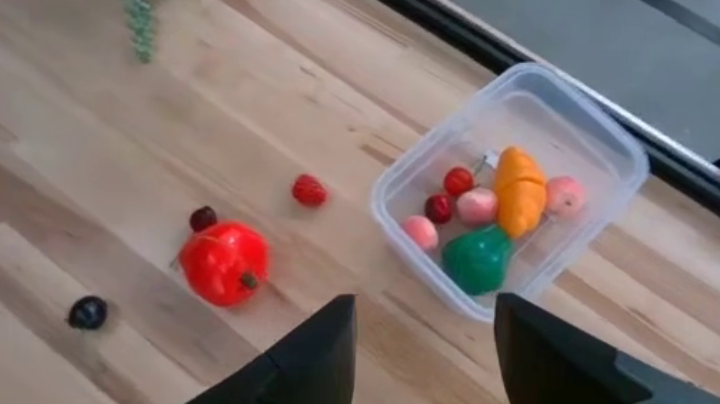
Query: what's the side-to-side gap from the fingers to the red tomato seen at (x=225, y=254)
Result: 12.1 centimetres to the left
Query: After going 60 centimetres forward, am I still short of the small red berry seen at (x=310, y=192)? Reply YES or NO.
Result: NO
Query: what's the side-to-side gap from the fingers to the small red berry seen at (x=310, y=192)
Result: 7.2 centimetres to the left
Query: What's the approach distance from the fingertips to the red tomato seen at (x=225, y=254)?
Result: 19.0 centimetres
